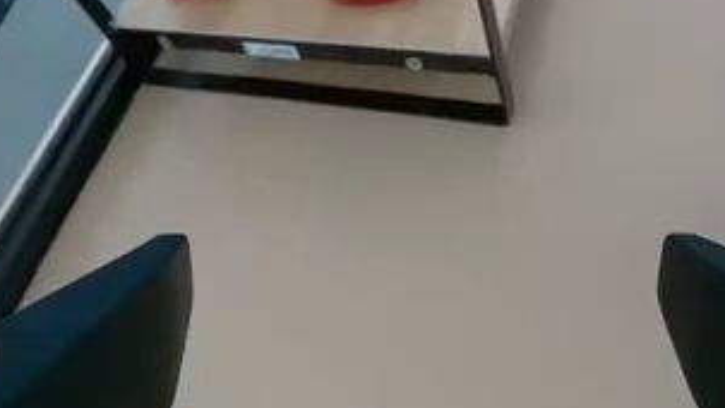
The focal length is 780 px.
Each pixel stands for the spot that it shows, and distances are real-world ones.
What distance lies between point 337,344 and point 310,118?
11.3 centimetres

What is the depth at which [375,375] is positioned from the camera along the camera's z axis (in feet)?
0.984

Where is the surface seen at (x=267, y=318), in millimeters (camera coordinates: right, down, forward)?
(-39, 46, 326)

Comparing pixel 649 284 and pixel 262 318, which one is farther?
pixel 262 318

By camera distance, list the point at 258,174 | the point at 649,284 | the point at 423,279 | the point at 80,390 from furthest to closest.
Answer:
the point at 258,174 > the point at 423,279 > the point at 649,284 > the point at 80,390

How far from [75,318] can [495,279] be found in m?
0.239

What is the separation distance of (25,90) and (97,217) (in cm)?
156.5

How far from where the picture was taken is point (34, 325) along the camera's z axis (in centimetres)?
7.8

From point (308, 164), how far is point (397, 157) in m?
0.042

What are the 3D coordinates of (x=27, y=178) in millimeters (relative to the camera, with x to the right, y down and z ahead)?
(-170, -13, 392)

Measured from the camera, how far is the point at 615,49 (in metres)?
0.338

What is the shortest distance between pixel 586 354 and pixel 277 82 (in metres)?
0.198

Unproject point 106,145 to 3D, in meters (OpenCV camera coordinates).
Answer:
(-0.133, -0.031, 0.401)

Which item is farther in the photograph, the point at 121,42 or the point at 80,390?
the point at 121,42

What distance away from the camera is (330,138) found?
1.184ft

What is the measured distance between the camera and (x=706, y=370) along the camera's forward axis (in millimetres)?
97

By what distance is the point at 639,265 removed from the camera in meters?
0.290

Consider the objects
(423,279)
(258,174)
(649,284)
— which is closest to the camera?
(649,284)

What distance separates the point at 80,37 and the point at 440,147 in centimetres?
168.6

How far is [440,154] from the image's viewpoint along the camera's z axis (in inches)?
13.32

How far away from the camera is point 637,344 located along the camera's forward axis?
0.909 feet

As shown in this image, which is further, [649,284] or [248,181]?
[248,181]

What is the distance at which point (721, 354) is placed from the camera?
0.094 m
